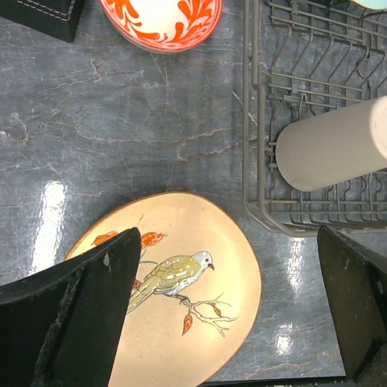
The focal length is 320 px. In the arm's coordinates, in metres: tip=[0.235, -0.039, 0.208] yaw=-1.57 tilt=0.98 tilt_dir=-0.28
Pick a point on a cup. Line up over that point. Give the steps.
Cup: pixel (344, 145)
Going straight down, the gripper lands at: (160, 220)
Offset right in the image ≈ 0.149 m
Offset up in the image ≈ 0.070 m
Image right, in the arm's axes = (cos(yaw), sin(yaw)) = (cos(-1.57), sin(-1.57)) = (0.001, -1.000)
Image up, in the arm's axes = (-sin(yaw), cos(yaw)) = (1.000, 0.001)
Move = offset right * image right + offset up * image up = 0.149 * (0.001, -1.000) + 0.070 * (1.000, 0.001) = (0.070, -0.149) m
Goal = tip + move = (0.235, -0.039) + (0.070, -0.149) = (0.305, -0.188) m
Length of the move = sqrt(0.070^2 + (-0.149)^2) = 0.165 m
Lined up before moving (within 0.02 m)? 0.165 >= 0.02, so no
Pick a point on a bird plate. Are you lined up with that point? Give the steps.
Bird plate: pixel (175, 282)
Going straight down, the gripper lands at: (160, 220)
Offset right in the image ≈ 0.017 m
Offset up in the image ≈ -0.065 m
Image right, in the arm's axes = (cos(yaw), sin(yaw)) = (cos(-1.57), sin(-1.57)) = (0.001, -1.000)
Image up, in the arm's axes = (-sin(yaw), cos(yaw)) = (1.000, 0.001)
Move = offset right * image right + offset up * image up = 0.017 * (0.001, -1.000) + (-0.065) * (1.000, 0.001) = (-0.065, -0.017) m
Goal = tip + move = (0.235, -0.039) + (-0.065, -0.017) = (0.170, -0.056) m
Length of the move = sqrt((-0.065)^2 + (-0.017)^2) = 0.067 m
Lined up (within 0.02 m)? 0.067 >= 0.02, so no
